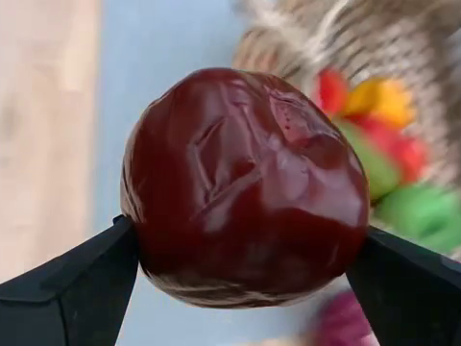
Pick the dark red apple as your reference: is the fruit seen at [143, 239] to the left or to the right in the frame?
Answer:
left
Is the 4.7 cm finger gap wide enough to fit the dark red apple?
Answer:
no
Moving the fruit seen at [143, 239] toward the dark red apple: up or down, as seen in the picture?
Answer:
up
